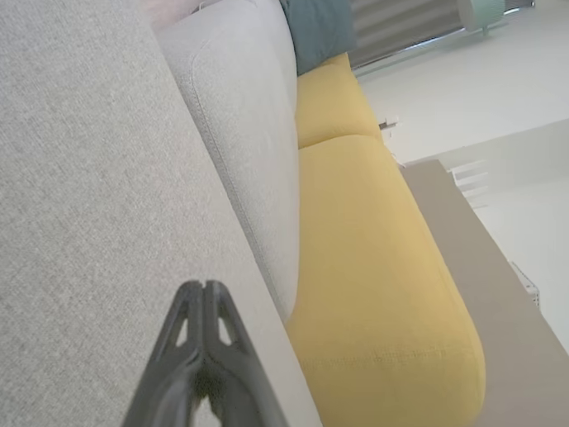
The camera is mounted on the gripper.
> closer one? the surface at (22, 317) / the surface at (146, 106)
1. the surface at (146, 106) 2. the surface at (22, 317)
2. the surface at (22, 317)
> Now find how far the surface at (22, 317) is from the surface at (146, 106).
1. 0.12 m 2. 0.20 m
2. 0.20 m
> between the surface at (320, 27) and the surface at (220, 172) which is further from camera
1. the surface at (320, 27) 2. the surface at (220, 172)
1. the surface at (320, 27)
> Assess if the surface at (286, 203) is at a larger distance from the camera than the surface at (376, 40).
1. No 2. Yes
1. No
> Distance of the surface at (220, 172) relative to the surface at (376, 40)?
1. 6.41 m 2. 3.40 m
2. 3.40 m
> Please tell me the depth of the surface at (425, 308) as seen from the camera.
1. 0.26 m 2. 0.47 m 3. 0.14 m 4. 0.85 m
4. 0.85 m
